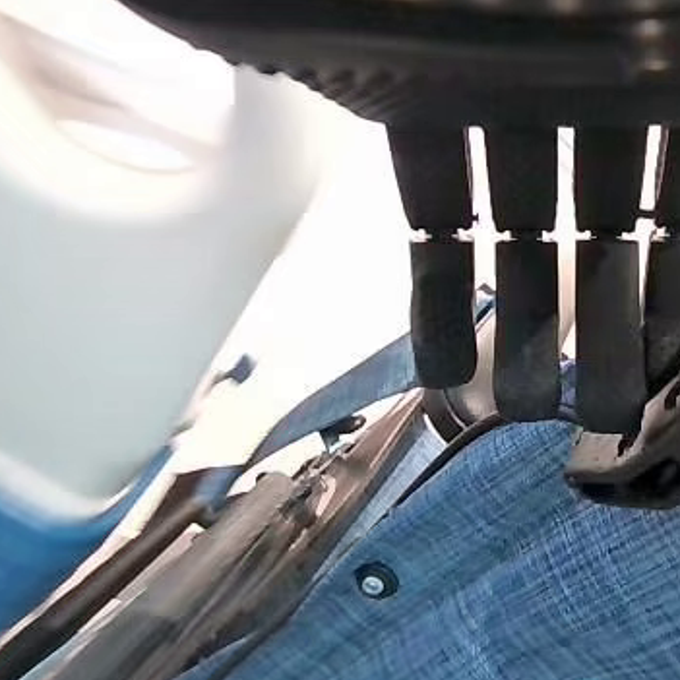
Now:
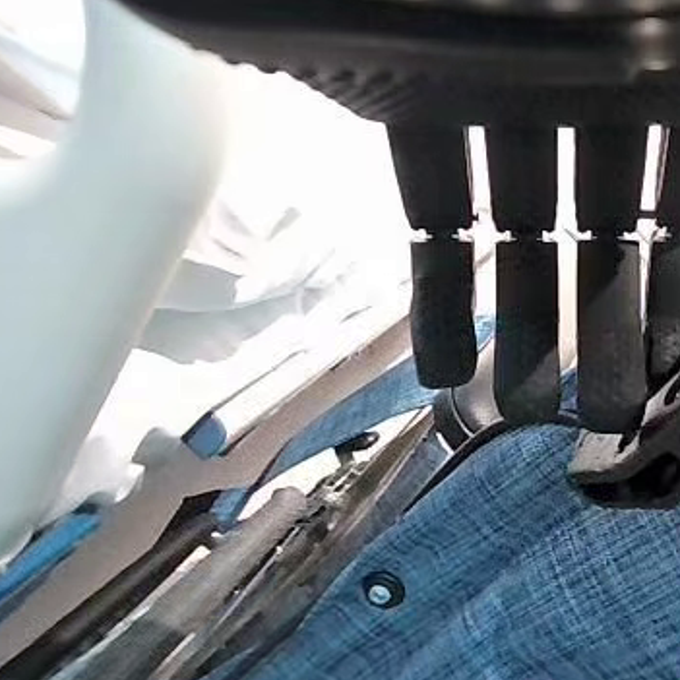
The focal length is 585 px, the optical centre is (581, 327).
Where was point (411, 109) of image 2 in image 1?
on the gripper
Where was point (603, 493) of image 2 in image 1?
on the gripper
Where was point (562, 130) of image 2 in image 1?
on the gripper
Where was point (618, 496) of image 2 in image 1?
on the gripper
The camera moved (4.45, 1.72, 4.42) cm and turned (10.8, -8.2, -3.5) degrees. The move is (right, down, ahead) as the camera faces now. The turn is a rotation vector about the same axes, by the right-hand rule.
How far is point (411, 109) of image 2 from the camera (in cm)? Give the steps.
Same point in image 1: it moves with the camera, so can't triangulate
Estimated depth ~ 7.9 cm
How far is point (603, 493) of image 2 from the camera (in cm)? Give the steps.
Same point in image 1: it moves with the camera, so can't triangulate
Estimated depth ~ 12.0 cm
